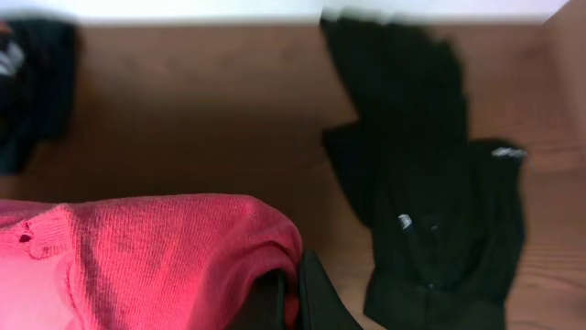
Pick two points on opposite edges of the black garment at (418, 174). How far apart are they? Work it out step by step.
True size ~ 30.5 cm
Edge pixels: (337, 175), (518, 173)
Apparent size = sqrt((518 - 337)**2 + (175 - 173)**2) = 181 px
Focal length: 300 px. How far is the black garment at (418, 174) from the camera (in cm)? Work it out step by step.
Distance from the camera = focal length * true size / apparent size = 300 * 30.5 / 181 = 50.6 cm
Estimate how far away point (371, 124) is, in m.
0.545
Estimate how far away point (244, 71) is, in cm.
59.9
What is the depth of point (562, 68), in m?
0.567
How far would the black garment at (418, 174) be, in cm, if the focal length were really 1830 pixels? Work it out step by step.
Distance from the camera = focal length * true size / apparent size = 1830 * 30.5 / 181 = 308.4 cm
